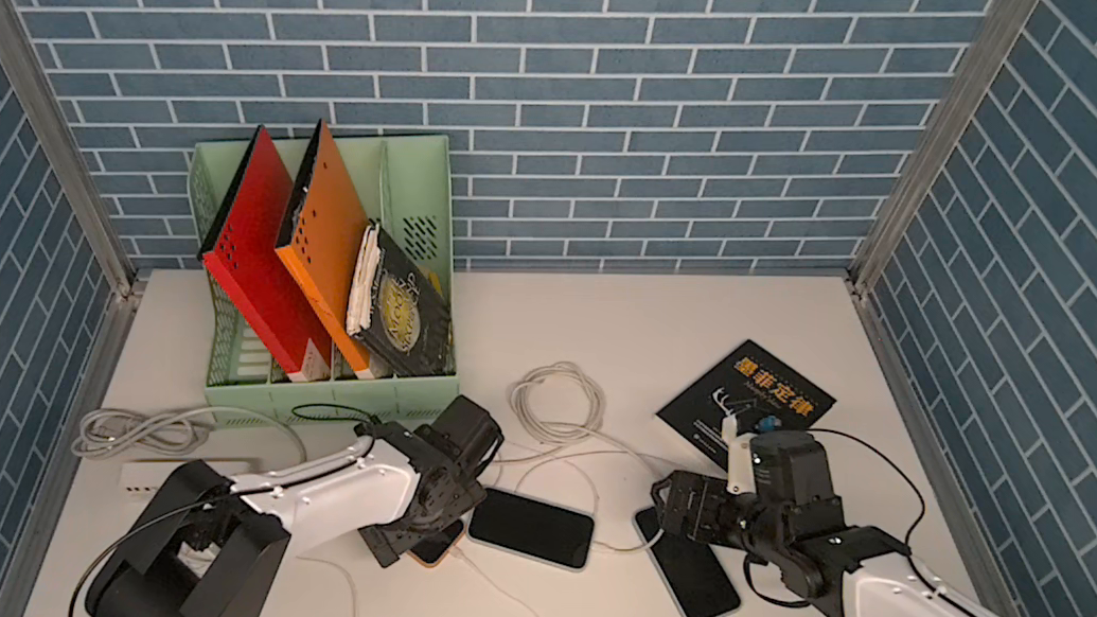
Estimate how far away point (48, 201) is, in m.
1.066
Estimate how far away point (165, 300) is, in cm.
123.6
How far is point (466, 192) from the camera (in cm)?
114.6
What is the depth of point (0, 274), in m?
0.945
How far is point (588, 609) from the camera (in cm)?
91.8
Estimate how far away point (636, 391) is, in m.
1.086
